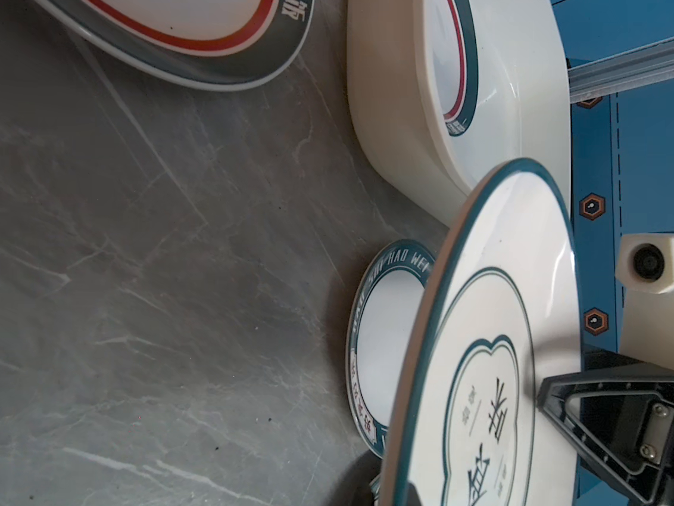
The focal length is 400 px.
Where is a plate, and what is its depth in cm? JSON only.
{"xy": [389, 292], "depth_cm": 35.4}
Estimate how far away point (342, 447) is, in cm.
30.9
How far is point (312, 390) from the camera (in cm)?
28.4
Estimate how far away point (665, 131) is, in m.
0.68
